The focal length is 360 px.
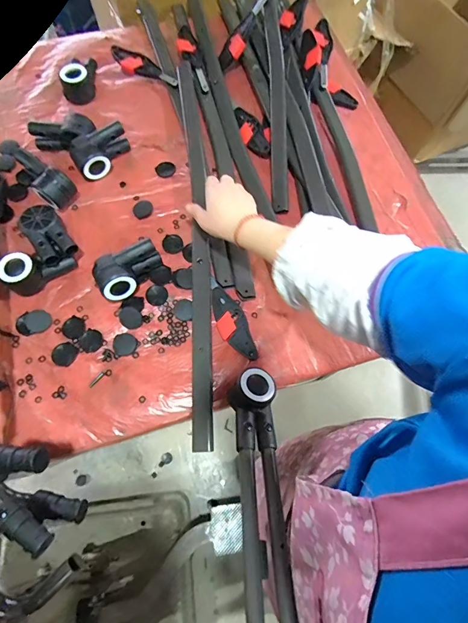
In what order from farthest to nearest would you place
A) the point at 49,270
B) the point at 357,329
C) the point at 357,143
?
the point at 357,143
the point at 49,270
the point at 357,329

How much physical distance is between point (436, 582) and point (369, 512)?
0.154 feet

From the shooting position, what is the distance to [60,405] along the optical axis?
51.9 centimetres

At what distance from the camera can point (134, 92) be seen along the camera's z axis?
0.733 m

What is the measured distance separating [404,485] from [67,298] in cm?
52.7

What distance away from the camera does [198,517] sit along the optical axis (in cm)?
115.5

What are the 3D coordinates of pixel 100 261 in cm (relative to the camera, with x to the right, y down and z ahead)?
(-19.8, -7.4, 54.0)

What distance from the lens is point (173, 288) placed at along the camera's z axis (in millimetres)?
580

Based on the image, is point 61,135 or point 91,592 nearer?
point 61,135

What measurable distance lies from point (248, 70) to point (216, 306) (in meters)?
0.524

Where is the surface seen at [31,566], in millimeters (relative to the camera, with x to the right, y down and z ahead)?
(-548, 688, 985)

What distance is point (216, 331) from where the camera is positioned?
55.5 centimetres

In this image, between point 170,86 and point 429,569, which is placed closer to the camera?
point 429,569

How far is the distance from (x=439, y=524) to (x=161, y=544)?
1117 mm

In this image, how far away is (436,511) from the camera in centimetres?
18.3

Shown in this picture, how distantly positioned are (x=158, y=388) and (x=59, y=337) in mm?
174

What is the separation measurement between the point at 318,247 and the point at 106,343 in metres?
0.346

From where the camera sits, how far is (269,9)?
716mm

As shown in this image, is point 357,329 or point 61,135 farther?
point 61,135

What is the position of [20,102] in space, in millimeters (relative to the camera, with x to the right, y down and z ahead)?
(-421, -412, 719)

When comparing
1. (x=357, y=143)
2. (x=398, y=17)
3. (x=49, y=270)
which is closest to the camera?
(x=49, y=270)

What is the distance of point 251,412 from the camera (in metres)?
0.483

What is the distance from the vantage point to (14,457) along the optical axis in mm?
394
